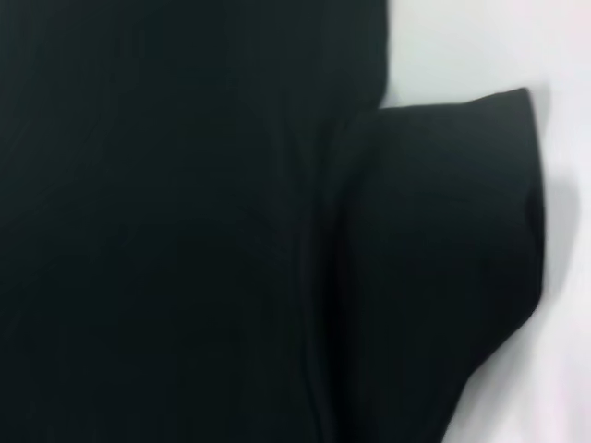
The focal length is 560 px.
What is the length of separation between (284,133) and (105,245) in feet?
0.540

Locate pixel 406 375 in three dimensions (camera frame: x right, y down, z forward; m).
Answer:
(0.047, 0.068, 0.250)

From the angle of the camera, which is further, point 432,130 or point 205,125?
point 205,125

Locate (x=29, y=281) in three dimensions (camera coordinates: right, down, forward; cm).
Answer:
(-21.6, 4.7, 44.9)

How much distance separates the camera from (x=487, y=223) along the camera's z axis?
24.4 cm

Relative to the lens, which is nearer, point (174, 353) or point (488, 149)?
point (488, 149)

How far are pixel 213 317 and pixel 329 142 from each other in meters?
0.121

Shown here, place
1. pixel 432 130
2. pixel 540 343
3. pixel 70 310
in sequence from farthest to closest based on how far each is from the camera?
pixel 70 310
pixel 432 130
pixel 540 343

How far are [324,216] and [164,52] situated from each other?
8.10 inches

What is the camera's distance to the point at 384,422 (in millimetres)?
250

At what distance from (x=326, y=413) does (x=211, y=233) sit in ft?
0.432

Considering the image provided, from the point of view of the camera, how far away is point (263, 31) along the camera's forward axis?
1.180 feet

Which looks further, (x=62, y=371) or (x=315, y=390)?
(x=62, y=371)

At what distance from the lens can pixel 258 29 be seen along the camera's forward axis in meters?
0.363

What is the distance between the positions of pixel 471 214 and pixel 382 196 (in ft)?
0.152

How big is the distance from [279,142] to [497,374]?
0.175 metres

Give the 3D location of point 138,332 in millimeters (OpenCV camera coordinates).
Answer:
(-104, 70, 360)

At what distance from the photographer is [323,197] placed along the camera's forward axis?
298 mm

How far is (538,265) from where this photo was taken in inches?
8.98

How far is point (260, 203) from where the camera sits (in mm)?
326

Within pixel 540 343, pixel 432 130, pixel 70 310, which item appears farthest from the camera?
pixel 70 310

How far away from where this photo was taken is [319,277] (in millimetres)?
289

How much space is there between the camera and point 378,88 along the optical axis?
29.6 cm
